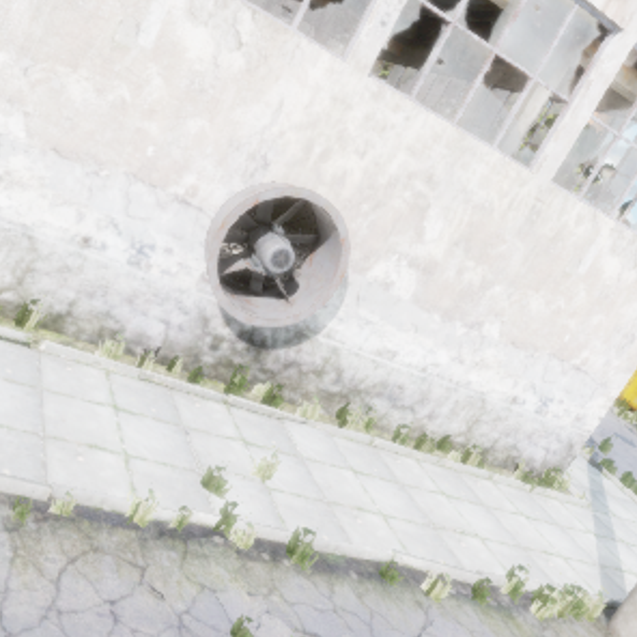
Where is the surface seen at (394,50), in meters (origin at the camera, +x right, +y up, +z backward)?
(2.85, 10.36, -26.20)

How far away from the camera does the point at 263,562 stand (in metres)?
7.70

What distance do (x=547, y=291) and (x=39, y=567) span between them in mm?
10314

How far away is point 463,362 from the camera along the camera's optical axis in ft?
43.7

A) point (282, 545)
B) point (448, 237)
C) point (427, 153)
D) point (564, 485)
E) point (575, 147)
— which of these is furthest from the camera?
point (575, 147)

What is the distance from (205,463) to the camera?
878 cm

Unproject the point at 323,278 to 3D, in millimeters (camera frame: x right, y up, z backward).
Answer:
(45, 656, -10850)

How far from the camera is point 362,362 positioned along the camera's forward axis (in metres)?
12.4

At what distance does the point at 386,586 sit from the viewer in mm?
8596

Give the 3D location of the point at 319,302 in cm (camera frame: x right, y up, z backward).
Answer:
(-2, 28, -1069)

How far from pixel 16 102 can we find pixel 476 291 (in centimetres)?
826

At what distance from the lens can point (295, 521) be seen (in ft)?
28.9

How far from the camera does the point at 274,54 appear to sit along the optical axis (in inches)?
369

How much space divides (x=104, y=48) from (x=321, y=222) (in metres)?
4.19

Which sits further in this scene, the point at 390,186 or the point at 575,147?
the point at 575,147

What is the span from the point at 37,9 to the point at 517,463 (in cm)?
1245

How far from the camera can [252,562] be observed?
7.60 meters

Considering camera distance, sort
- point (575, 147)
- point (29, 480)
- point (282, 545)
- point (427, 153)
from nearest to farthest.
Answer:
1. point (29, 480)
2. point (282, 545)
3. point (427, 153)
4. point (575, 147)

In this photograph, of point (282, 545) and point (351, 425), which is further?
point (351, 425)

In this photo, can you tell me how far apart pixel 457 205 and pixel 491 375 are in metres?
3.75

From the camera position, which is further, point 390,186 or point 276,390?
point 276,390

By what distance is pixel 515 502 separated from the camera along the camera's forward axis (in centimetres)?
1357

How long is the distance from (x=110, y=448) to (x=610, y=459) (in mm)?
15157
